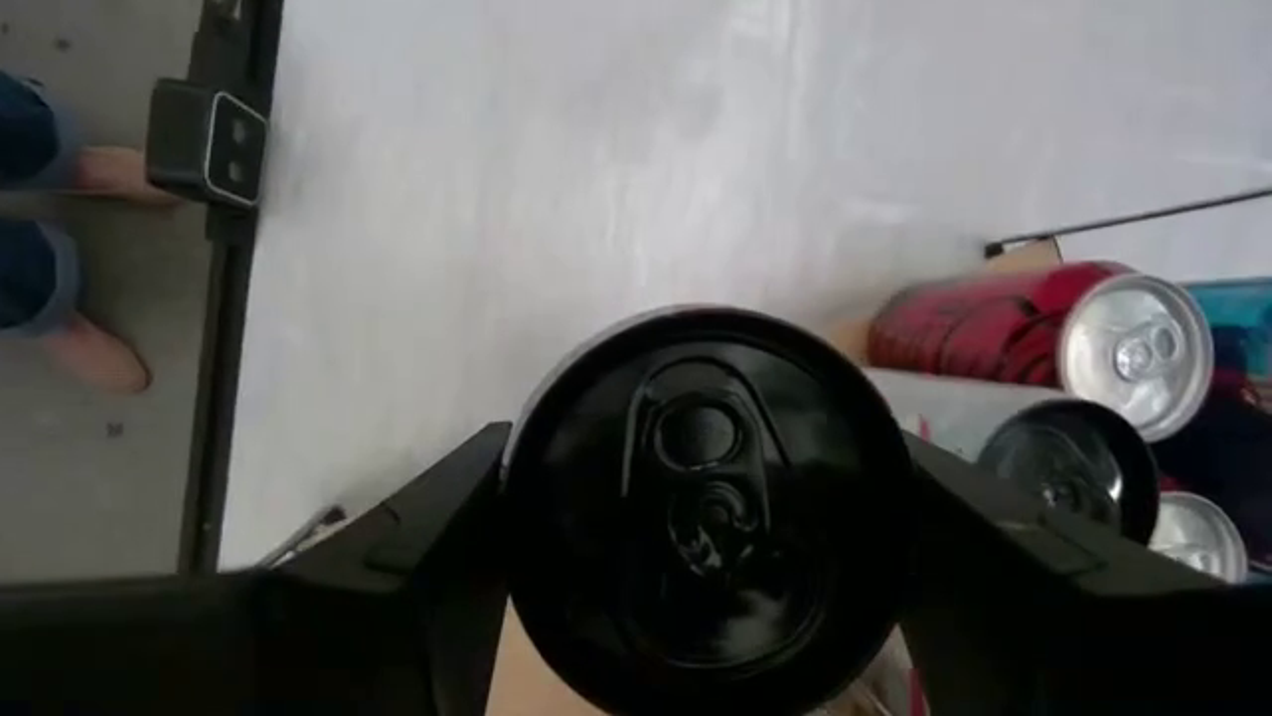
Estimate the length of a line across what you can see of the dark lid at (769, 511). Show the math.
Real span ≈ 5.7 cm
Edge pixels: (509, 511), (913, 511)
Span in the image = 913 − 509 = 404 px
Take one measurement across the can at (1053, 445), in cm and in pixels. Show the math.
Real span ≈ 10.6 cm
Edge pixels: (870, 368), (1158, 490)
Span in the image = √((1158 − 870)² + (490 − 368)²) = 313 px
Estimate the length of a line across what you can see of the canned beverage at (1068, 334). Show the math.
Real span ≈ 12.5 cm
Edge pixels: (906, 290), (1211, 373)
Span in the image = √((1211 − 906)² + (373 − 290)²) = 316 px
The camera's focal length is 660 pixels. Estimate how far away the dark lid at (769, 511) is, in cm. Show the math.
Distance = focal length × real span ÷ span in the image = 660 × 5.7 ÷ 404 = 9.3 cm
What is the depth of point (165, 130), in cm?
27.6
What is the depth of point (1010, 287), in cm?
24.2
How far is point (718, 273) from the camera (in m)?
0.36
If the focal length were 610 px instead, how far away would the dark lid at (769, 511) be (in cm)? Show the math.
Distance = focal length × real span ÷ span in the image = 610 × 5.7 ÷ 404 = 8.6 cm
